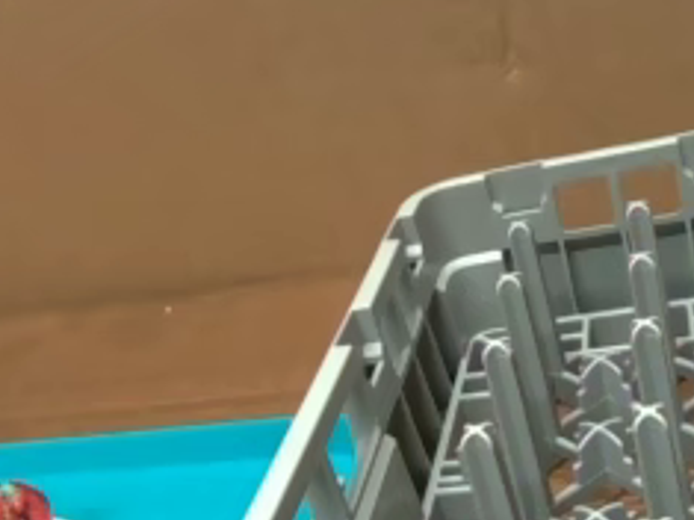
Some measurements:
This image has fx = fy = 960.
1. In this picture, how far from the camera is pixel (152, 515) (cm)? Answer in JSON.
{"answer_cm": 47.0}
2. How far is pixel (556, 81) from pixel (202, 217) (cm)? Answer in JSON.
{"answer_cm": 28.1}
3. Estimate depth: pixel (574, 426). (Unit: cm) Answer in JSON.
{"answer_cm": 41.6}
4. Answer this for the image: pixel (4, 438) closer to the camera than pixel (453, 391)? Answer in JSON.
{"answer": false}
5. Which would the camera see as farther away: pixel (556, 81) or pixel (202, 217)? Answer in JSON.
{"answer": "pixel (202, 217)"}
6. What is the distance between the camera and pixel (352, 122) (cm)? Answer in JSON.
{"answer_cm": 64.5}
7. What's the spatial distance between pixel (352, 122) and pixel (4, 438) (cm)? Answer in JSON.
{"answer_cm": 30.2}
